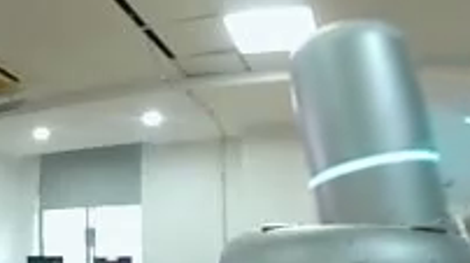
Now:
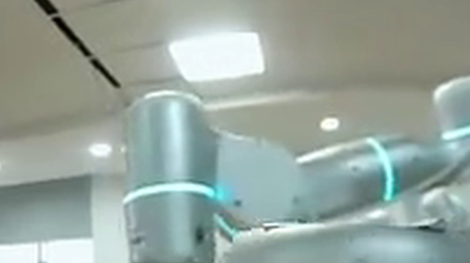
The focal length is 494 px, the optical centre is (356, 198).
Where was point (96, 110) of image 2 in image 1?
[150, 80]
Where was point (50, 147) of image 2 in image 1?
[101, 115]
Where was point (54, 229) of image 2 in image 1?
[103, 195]
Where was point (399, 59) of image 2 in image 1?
[452, 37]
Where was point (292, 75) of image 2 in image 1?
hidden
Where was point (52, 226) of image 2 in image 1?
[101, 193]
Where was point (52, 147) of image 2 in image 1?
[103, 115]
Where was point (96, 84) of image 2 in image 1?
[150, 55]
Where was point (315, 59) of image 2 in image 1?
hidden
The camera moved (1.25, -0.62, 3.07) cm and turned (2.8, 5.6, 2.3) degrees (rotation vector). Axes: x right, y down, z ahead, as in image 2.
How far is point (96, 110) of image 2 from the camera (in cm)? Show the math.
In image 1: (150, 80)
Lens distortion: too large to triangulate
Depth ~ 380.9 cm
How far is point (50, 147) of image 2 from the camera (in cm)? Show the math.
In image 1: (101, 115)
Lens distortion: too large to triangulate
Depth ~ 407.4 cm
